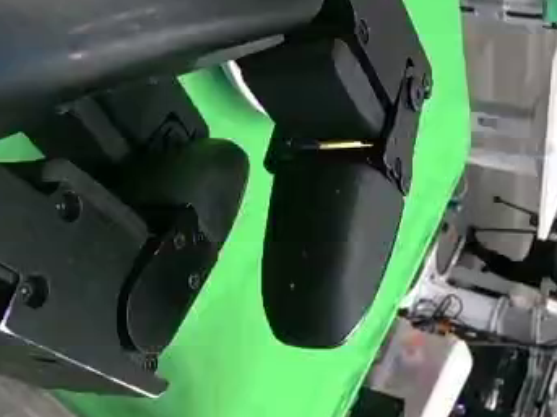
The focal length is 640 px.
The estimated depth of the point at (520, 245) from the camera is 491.3 cm.
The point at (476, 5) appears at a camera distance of 118.3 cm.
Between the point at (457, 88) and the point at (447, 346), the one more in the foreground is the point at (457, 88).
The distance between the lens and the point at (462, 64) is 83.4 cm.
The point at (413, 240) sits 80.6 cm from the camera.
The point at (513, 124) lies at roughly 154.8 cm from the camera.
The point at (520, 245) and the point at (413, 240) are 446.6 cm apart.
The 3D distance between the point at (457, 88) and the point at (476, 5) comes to 43.7 cm.
